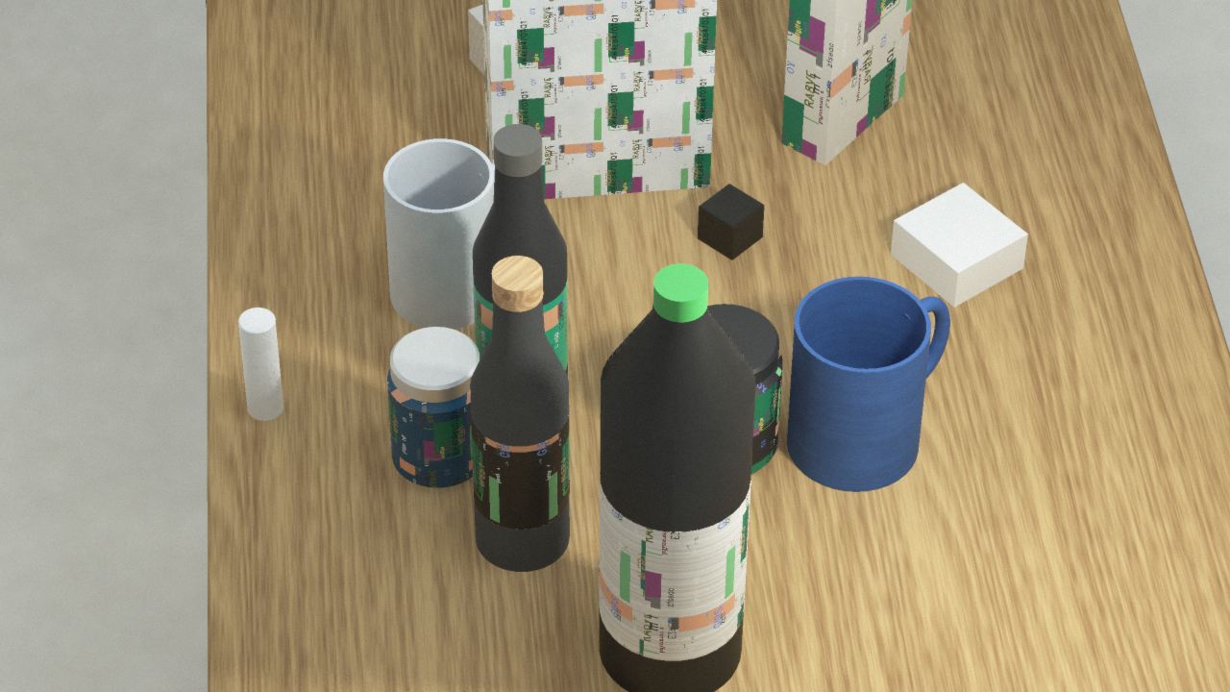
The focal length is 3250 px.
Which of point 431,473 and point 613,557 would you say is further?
point 431,473

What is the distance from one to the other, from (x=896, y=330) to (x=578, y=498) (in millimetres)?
232

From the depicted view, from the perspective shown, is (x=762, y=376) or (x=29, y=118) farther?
(x=29, y=118)

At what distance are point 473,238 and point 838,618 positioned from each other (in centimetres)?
35.9

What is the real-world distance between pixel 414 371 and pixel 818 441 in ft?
0.860

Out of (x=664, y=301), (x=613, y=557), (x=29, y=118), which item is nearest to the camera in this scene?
(x=664, y=301)

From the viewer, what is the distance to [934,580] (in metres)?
2.045

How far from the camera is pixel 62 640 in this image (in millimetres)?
2994

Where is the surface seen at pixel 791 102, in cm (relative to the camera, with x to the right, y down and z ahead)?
(12.5, -17.3, 230.4)

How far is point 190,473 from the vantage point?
3.144m

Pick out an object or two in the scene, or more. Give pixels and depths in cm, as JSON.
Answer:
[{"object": "box", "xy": [958, 244], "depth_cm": 221.4}, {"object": "cylinder", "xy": [260, 363], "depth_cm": 210.0}]

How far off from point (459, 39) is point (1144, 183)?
0.516 metres

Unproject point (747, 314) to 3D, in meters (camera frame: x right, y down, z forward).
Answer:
(0.084, -0.020, 2.073)

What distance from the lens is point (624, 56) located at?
2.209 m

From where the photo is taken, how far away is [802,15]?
88.36 inches

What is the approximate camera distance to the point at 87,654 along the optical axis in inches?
117.42

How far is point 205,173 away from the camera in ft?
11.323

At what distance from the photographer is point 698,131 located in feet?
7.429
